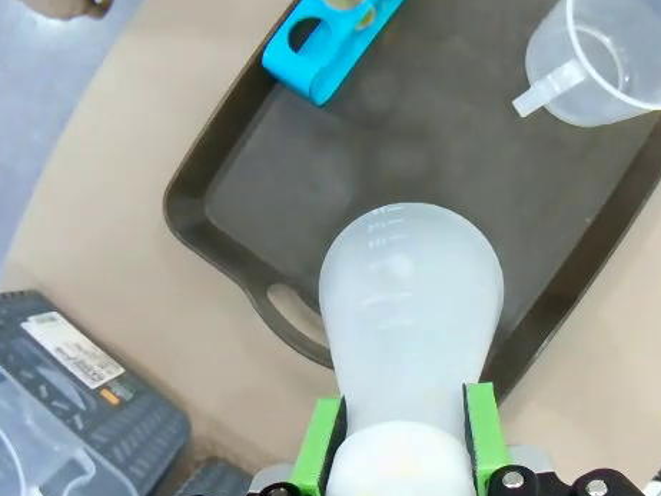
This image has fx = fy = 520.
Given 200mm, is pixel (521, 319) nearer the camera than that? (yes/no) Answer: No
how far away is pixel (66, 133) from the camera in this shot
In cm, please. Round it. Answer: 40cm
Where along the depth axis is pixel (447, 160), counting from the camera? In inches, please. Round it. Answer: 14in
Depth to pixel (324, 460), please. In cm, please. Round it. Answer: 12cm
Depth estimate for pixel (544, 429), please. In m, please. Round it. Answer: 0.38m
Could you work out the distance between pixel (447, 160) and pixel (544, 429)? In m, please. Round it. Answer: 0.23m
